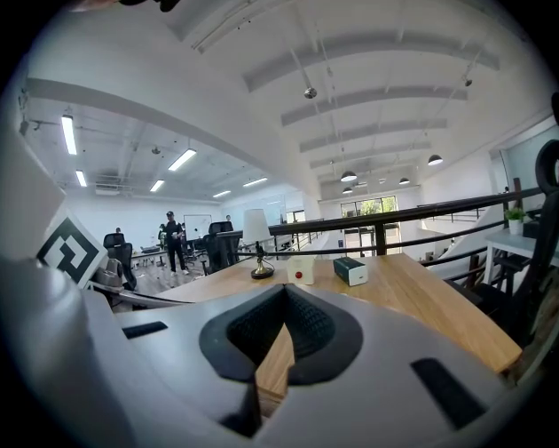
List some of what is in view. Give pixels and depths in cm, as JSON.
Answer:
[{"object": "white box", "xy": [300, 270], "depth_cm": 57.5}]

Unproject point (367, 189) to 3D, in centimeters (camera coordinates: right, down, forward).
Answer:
(396.5, -152.4, 525.5)

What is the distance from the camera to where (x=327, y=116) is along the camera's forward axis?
2.904m

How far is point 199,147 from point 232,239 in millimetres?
3661

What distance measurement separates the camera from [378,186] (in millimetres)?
5024

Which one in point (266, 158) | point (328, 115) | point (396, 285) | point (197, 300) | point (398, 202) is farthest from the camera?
point (398, 202)

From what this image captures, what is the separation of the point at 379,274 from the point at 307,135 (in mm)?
4459

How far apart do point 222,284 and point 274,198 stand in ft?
17.801

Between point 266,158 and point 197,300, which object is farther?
point 266,158

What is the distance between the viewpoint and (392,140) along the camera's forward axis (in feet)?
10.890

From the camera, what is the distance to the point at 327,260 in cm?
85.2

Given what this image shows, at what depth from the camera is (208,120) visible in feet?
4.334

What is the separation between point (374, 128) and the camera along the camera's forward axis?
121.95 inches

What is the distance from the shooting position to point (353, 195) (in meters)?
5.636

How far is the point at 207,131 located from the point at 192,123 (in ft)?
0.671

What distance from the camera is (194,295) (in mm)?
547

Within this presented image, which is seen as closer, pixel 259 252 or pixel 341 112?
pixel 259 252

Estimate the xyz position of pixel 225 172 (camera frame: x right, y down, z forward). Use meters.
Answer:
(-2.257, -2.131, 5.193)
